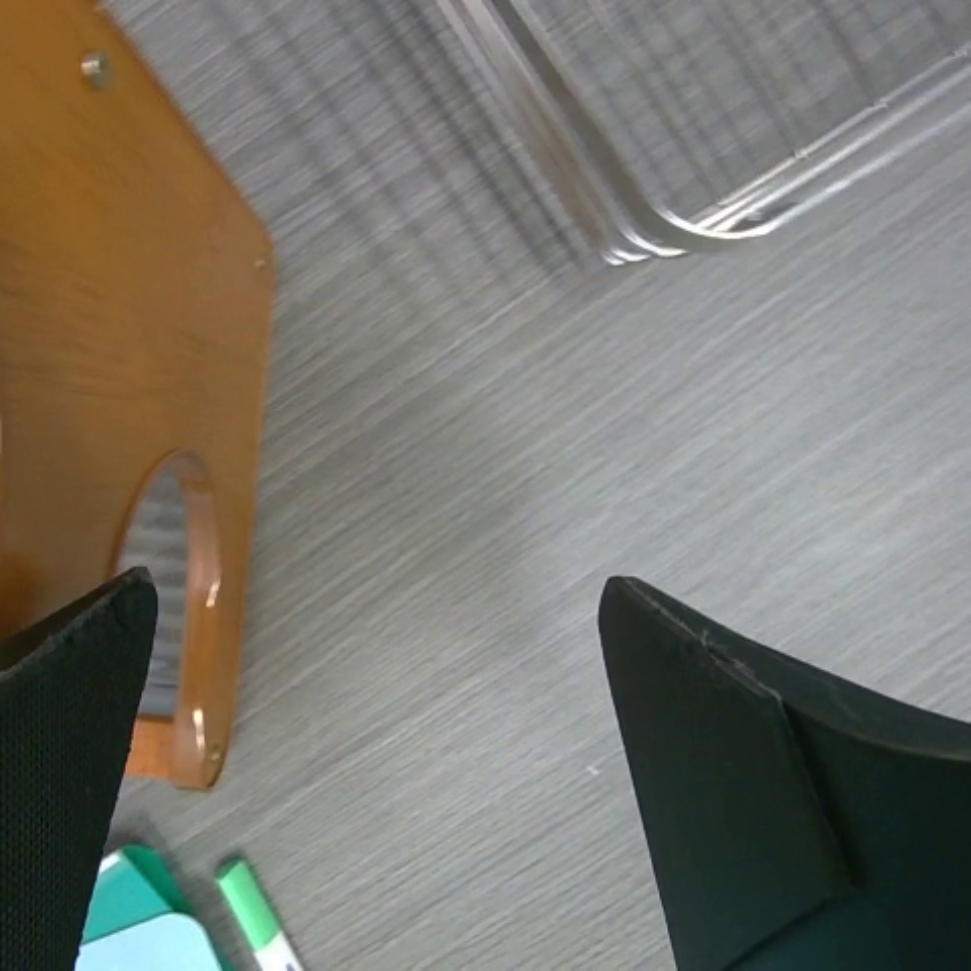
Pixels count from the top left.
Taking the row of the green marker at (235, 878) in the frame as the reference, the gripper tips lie above it.
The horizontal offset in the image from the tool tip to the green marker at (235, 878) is 57 mm left.
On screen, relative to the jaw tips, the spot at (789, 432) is higher.
